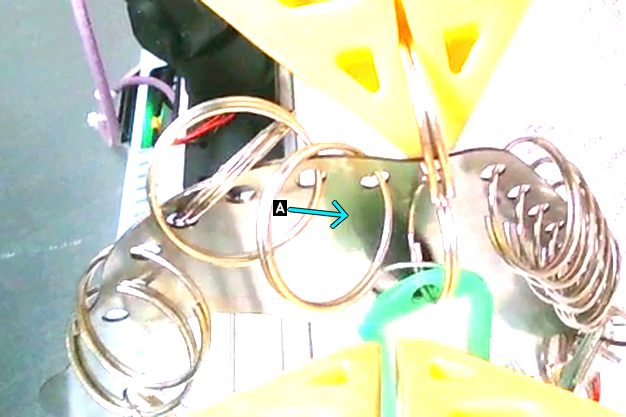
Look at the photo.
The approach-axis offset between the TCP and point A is 16 millimeters.
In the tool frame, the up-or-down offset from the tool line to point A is 17 millimeters up.
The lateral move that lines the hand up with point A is 7 millimeters left.
